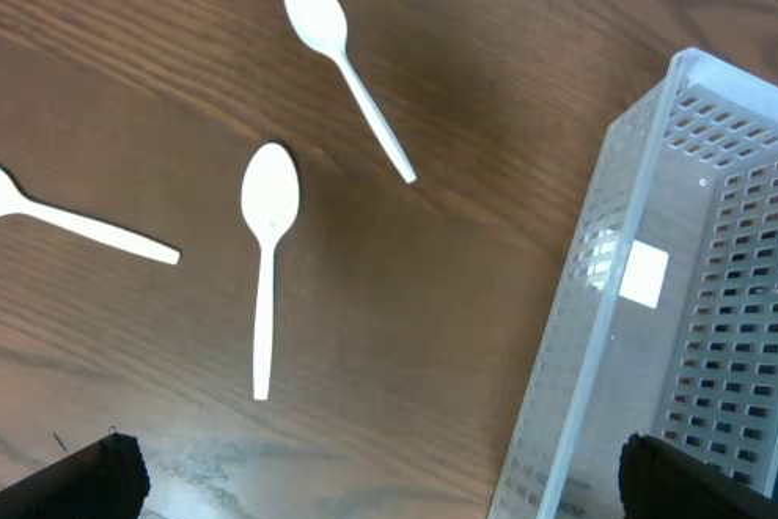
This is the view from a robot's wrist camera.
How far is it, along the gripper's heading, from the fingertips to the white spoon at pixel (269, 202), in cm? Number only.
26.2

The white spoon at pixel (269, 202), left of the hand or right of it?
left

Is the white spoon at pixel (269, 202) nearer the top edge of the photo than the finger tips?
yes

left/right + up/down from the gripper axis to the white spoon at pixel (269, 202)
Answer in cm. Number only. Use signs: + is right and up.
(-7.2, -3.0)

